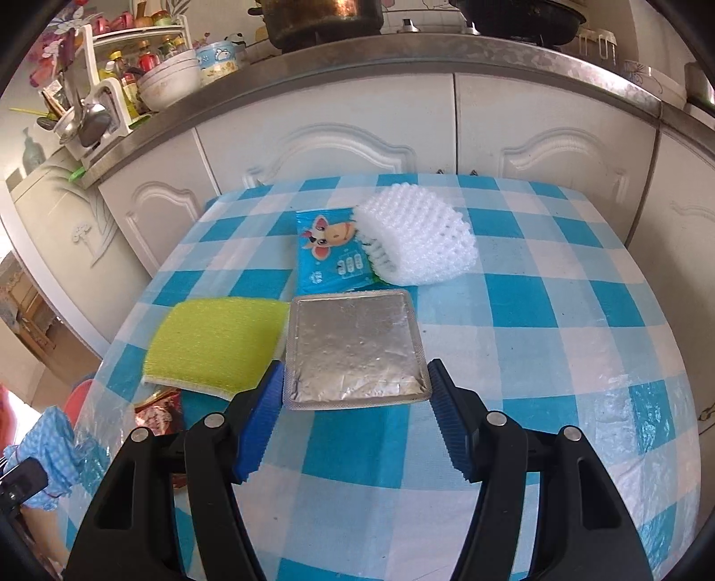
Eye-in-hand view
Distance from camera: which is greater, the foil packet or the bench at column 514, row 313?
bench

Looking at the picture, what's the actual width of the foil packet? I need it in centimeters. Just the number.
6.2

Tell me the distance between the foil packet at column 355, row 353 and the bench. I need it in centimeters. Just the number.
13.7

